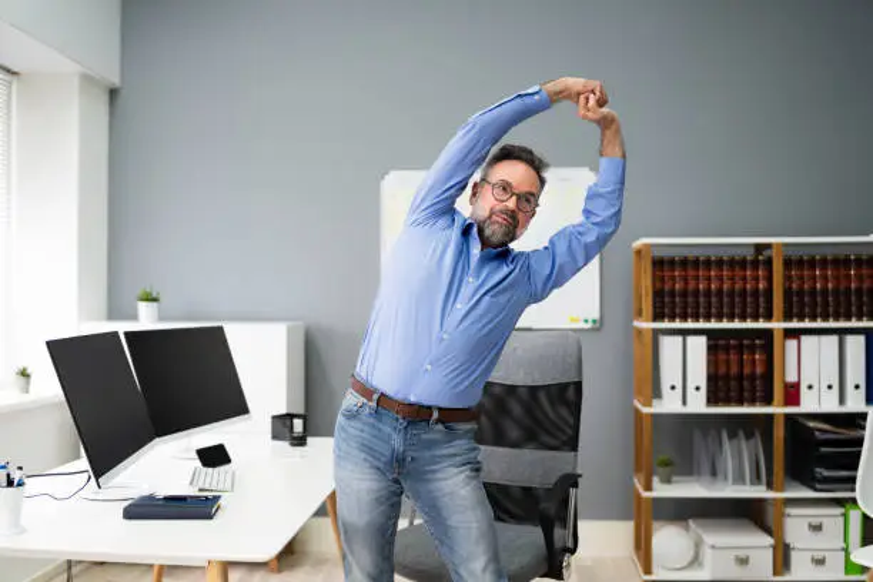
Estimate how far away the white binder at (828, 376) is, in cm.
368.8
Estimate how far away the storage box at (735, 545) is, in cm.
364.1
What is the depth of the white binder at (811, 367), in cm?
369.3
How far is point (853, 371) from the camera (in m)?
3.670
